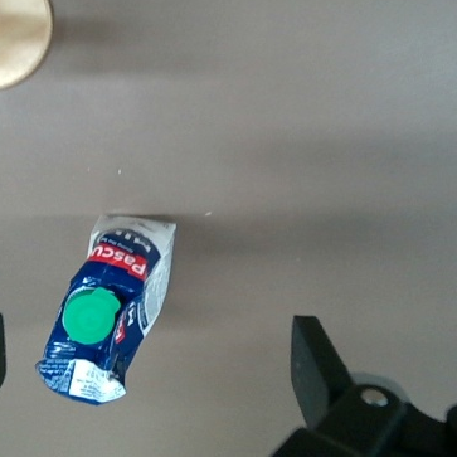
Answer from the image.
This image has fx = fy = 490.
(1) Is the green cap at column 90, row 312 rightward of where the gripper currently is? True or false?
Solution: false
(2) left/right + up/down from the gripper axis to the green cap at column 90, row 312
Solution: left by 4.4 cm, down by 4.1 cm
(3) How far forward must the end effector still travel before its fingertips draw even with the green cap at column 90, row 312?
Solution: 12.7 cm
